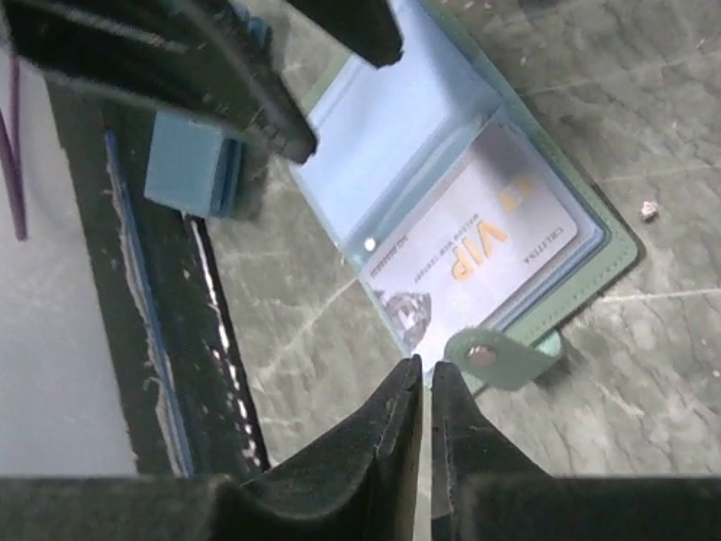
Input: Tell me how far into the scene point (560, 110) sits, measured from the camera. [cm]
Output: 21.9 centimeters.
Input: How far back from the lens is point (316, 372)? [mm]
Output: Approximately 304 millimeters.
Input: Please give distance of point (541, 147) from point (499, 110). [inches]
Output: Just about 0.9 inches.
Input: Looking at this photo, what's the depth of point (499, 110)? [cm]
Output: Close to 22.9 centimeters.
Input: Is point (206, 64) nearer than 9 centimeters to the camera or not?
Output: no
